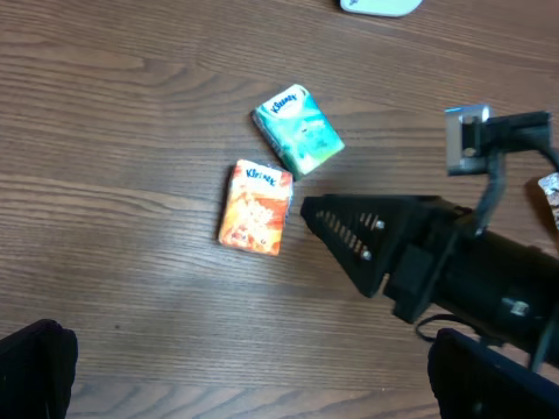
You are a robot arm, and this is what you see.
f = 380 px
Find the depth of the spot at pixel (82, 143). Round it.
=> 31 cm
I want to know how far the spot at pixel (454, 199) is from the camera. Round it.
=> 41 cm
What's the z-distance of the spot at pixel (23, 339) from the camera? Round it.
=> 8 cm
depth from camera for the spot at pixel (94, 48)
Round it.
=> 32 cm
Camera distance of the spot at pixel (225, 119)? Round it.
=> 35 cm
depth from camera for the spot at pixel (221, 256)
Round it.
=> 33 cm
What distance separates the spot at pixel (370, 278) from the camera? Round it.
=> 24 cm
